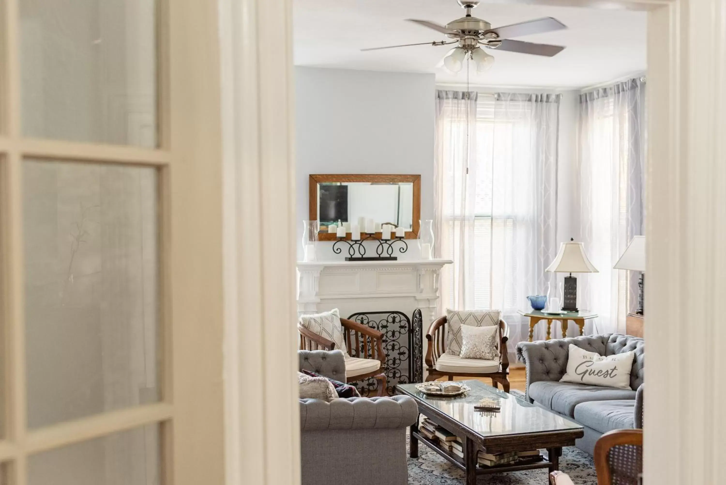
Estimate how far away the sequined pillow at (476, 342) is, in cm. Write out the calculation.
Edges: (462, 342), (496, 342)
Actual size ~ 29.2 cm
Size in the image = 496 - 462 = 34 px
Focal length ~ 700 px
Distance from the camera = focal length * actual size / size in the image = 700 * 29.2 / 34 = 601.2 cm
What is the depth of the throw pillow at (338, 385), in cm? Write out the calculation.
Edges: (301, 372), (357, 391)
Actual size ~ 31.4 cm
Size in the image = sqrt((357 - 301)**2 + (391 - 372)**2) = 59 px
Distance from the camera = focal length * actual size / size in the image = 700 * 31.4 / 59 = 372.5 cm
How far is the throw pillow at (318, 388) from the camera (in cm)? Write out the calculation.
Edges: (298, 390), (337, 394)
Actual size ~ 19.2 cm
Size in the image = sqrt((337 - 298)**2 + (394 - 390)**2) = 39 px
Distance from the camera = focal length * actual size / size in the image = 700 * 19.2 / 39 = 344.6 cm
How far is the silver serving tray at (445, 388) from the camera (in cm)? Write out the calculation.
Edges: (415, 387), (470, 388)
Actual size ~ 36.6 cm
Size in the image = sqrt((470 - 415)**2 + (388 - 387)**2) = 55 px
Distance from the camera = focal length * actual size / size in the image = 700 * 36.6 / 55 = 465.8 cm
